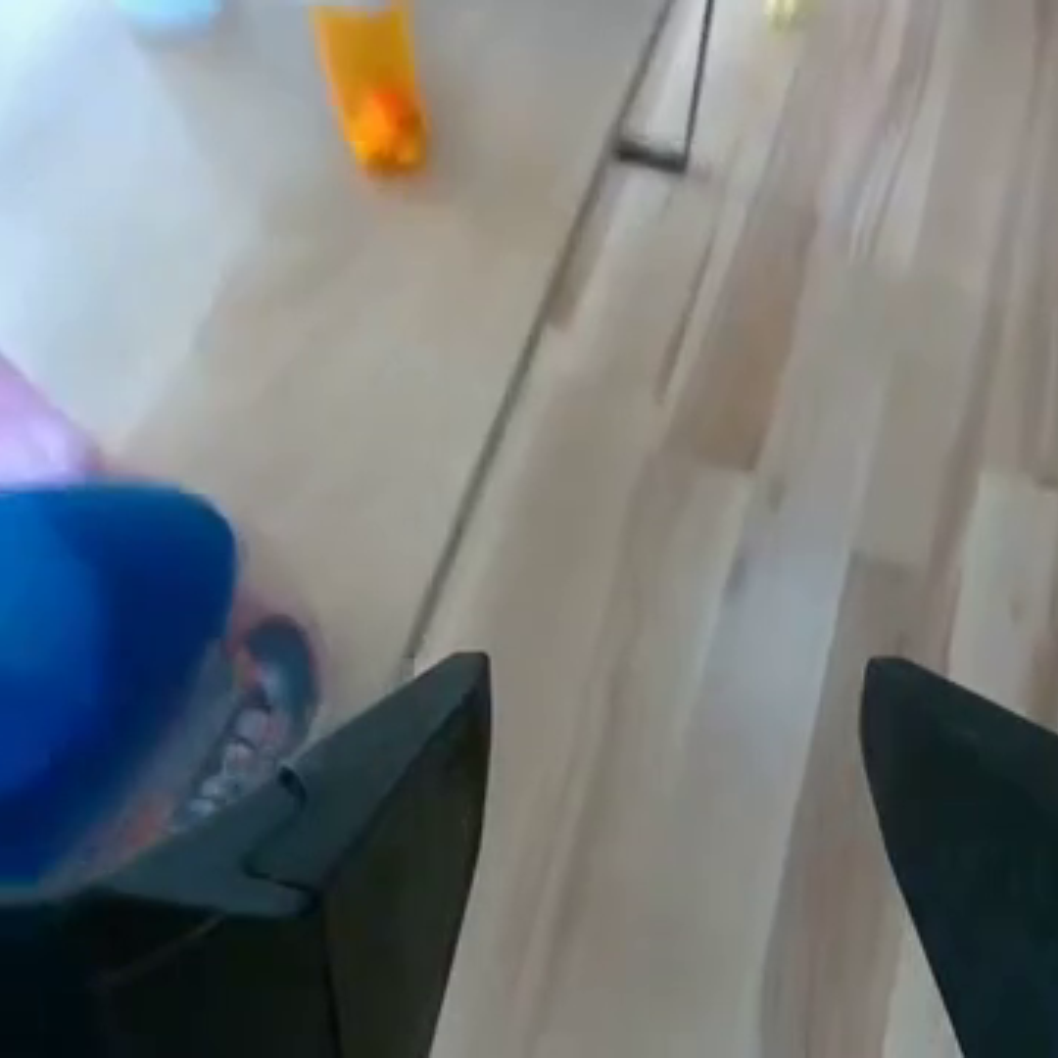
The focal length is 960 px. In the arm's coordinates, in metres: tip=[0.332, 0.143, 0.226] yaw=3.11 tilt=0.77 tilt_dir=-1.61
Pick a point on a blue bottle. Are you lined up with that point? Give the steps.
Blue bottle: at (1, 692)
Spot straight below the gripper: (638, 879)
Error right in the image ≈ -0.082 m
Error up in the image ≈ 0.001 m
Image right, in the arm's axes = (cos(yaw), sin(yaw)) = (cos(3.11), sin(3.11)) = (-1.000, 0.032)
Image up, in the arm's axes = (-sin(yaw), cos(yaw)) = (-0.032, -1.000)
Move = error right × image right + error up × image up = -0.082 × (-1.000, 0.032) + 0.001 × (-0.032, -1.000) = (0.082, -0.004) m
Target = tip + move = (0.332, 0.143) + (0.082, -0.004) = (0.414, 0.139) m
Distance to move = √(0.082² + (-0.004)²) = 0.082 m
Lined up (within 0.02 m)? 0.082 ≥ 0.02, so no
